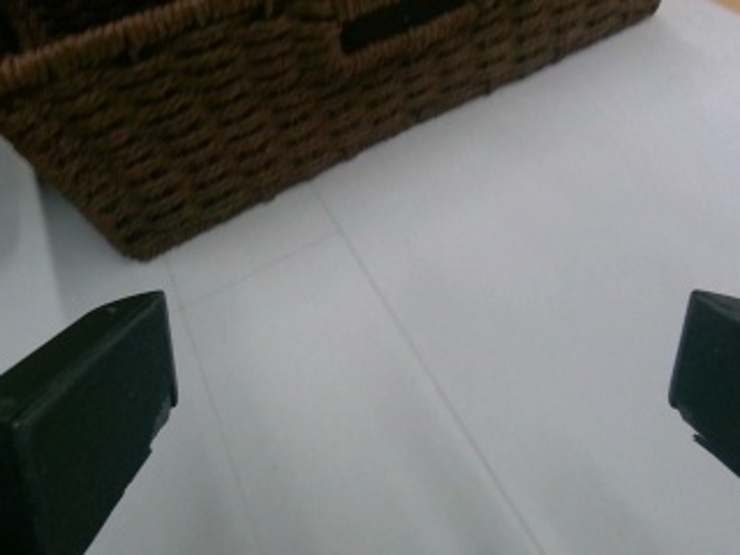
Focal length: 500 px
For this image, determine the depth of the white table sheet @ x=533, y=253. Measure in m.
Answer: About 0.247 m.
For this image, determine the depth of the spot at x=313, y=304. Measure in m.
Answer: About 0.249 m.
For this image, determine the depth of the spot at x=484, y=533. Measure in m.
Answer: About 0.184 m.
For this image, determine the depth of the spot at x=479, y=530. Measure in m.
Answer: About 0.184 m.
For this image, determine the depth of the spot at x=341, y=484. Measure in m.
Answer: About 0.201 m.
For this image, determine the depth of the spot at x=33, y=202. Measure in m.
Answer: About 0.321 m.
